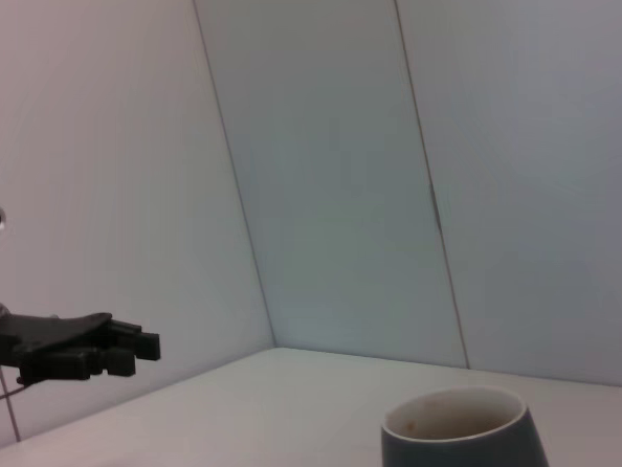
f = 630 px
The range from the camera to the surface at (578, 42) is 52.2 cm.
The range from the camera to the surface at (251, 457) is 57.1 cm.
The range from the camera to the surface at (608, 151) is 52.0 cm.
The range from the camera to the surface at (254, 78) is 90.8 cm.
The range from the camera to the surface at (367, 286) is 79.7 cm.
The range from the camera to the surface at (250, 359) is 94.8 cm.
